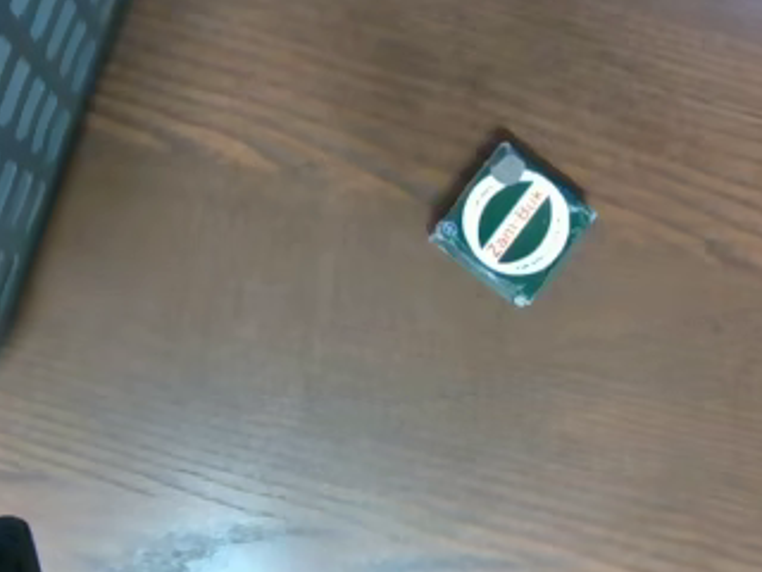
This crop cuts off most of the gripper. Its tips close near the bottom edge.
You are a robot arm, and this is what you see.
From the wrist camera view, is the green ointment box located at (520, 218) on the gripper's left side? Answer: no
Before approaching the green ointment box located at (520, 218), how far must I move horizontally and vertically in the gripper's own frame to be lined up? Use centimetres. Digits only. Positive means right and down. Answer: (6.0, 7.2)
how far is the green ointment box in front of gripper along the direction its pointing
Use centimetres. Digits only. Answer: 31.0
